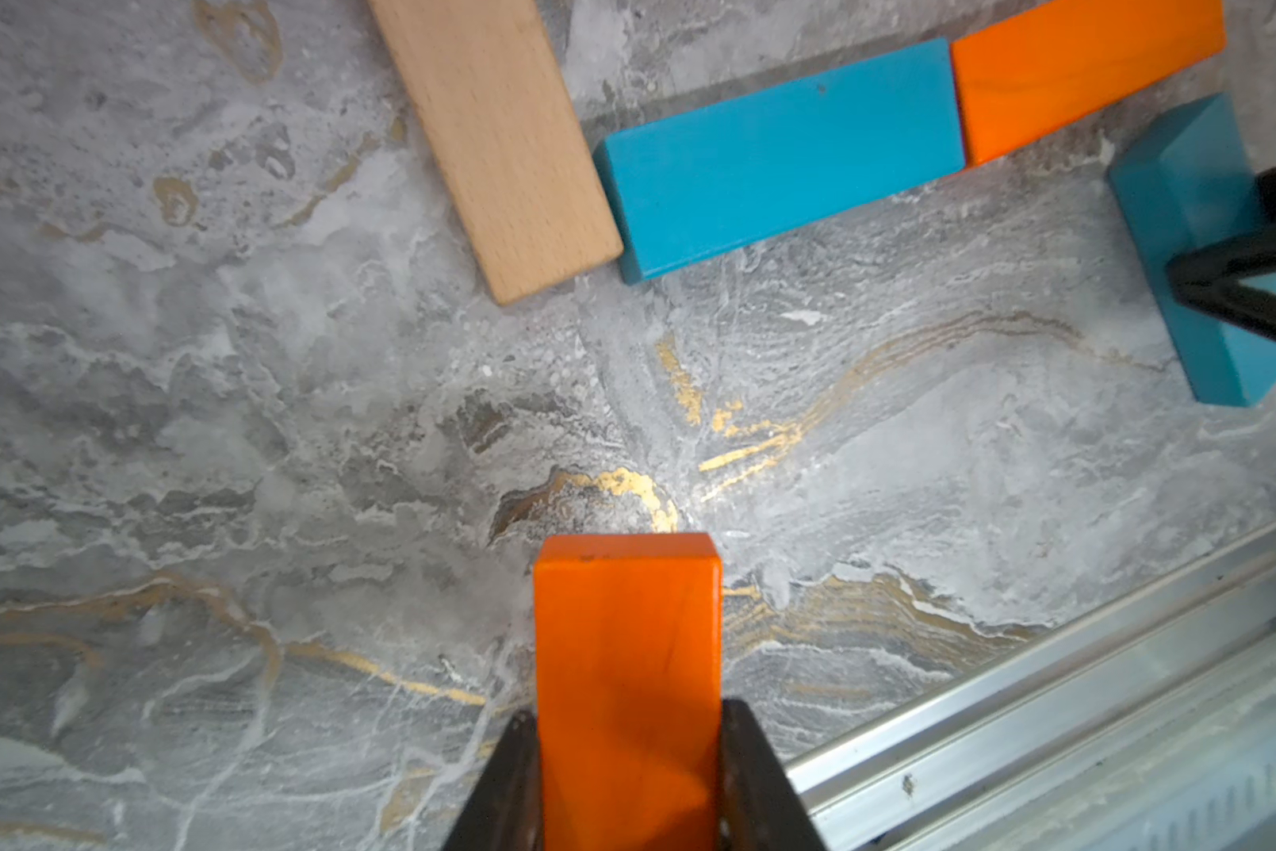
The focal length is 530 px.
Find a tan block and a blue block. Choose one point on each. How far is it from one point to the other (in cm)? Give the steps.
Tan block: pixel (489, 103), depth ≈ 10.7 cm
Blue block: pixel (779, 155), depth ≈ 12.7 cm
Offset across the image ≈ 6.4 cm
Depth offset = 12.7 − 10.7 = 2.0 cm
Distance = √(offset across the image² + depth offset²) = √(6.4² + 2.0²) = 6.7 cm
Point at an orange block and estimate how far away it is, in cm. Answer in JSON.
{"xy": [1083, 46], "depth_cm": 14.3}
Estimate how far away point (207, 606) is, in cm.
12.2
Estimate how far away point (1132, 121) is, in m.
0.17
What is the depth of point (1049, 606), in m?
0.19
